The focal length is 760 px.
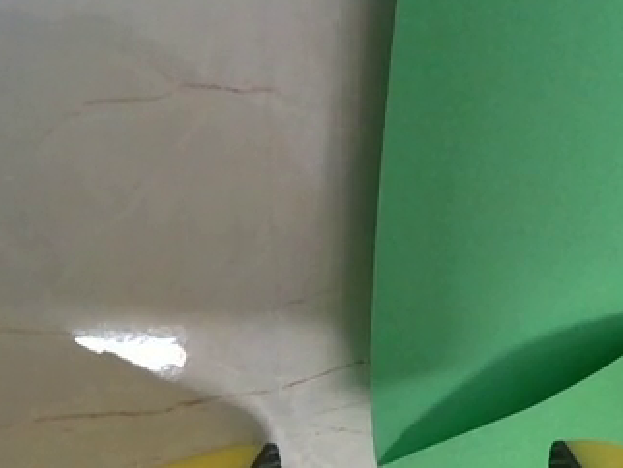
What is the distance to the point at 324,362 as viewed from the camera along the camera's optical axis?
0.305ft

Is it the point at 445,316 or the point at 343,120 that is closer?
the point at 343,120

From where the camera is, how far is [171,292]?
76 millimetres

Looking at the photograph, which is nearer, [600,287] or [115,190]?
[115,190]

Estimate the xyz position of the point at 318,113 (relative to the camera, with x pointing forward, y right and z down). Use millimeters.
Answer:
(75, 1, -12)

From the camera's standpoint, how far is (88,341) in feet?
0.240

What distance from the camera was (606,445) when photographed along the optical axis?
8.3 cm

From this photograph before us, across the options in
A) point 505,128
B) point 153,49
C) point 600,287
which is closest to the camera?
point 153,49

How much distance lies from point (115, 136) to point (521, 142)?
5.0 cm

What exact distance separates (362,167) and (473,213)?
18mm

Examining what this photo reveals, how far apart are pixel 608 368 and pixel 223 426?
0.231 feet

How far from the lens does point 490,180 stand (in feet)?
0.301

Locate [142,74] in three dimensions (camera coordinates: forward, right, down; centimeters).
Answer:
(6.4, -1.4, -1.3)

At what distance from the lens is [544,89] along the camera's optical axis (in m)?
0.090

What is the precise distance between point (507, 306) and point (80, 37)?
0.068 meters

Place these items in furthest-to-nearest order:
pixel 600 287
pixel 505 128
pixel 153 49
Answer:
pixel 600 287, pixel 505 128, pixel 153 49

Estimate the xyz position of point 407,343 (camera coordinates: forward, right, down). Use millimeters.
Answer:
(96, 12, 14)

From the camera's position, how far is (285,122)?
0.243 feet

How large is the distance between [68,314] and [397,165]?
3.6cm

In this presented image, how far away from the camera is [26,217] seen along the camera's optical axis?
0.065 m

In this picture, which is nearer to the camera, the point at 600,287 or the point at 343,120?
the point at 343,120

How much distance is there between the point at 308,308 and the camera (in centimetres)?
8.7
